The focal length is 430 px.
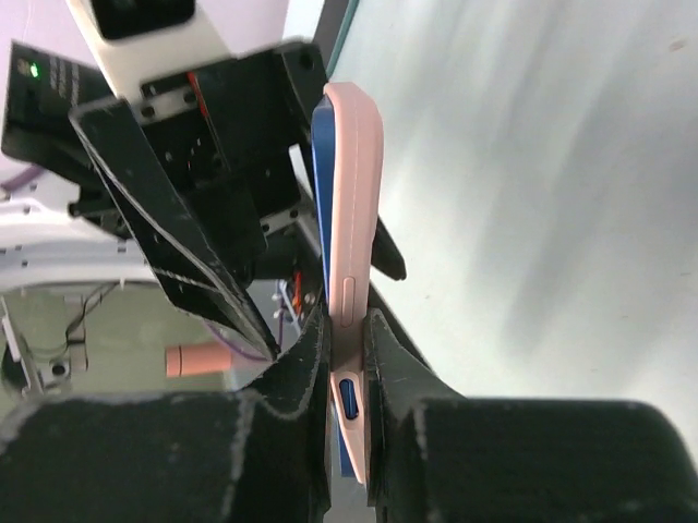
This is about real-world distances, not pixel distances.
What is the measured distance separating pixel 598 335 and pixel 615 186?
75 millimetres

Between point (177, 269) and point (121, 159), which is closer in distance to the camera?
point (121, 159)

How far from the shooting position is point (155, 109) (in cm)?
19.2

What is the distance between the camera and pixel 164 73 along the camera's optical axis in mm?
192

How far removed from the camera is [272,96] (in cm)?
21.3

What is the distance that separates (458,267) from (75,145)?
251 mm

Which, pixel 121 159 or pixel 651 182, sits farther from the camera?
pixel 651 182

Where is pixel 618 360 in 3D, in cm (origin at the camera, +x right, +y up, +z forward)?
(13.0, -4.7, 20.8)

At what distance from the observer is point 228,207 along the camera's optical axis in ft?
0.728

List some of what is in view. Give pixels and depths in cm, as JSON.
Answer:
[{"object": "soft pink phone case", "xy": [351, 207], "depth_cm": 11.0}]

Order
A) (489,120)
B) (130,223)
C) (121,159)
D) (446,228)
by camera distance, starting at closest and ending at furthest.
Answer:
(121,159), (130,223), (489,120), (446,228)

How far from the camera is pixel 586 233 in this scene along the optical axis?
0.730 ft

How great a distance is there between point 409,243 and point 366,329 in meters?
0.251

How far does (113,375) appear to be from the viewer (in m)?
0.964

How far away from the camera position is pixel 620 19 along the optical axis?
0.679ft

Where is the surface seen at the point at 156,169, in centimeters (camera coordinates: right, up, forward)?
(-8.2, 3.9, 17.6)

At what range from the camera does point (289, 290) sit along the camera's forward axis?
1.958 ft

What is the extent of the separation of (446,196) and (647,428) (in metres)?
0.298
